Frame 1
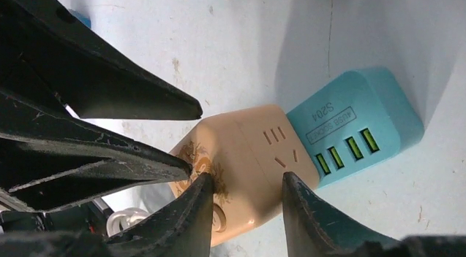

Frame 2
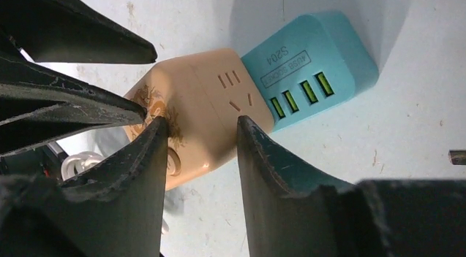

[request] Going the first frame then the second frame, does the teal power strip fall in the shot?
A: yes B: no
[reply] B: no
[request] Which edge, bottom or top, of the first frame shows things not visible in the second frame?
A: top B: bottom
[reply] A: top
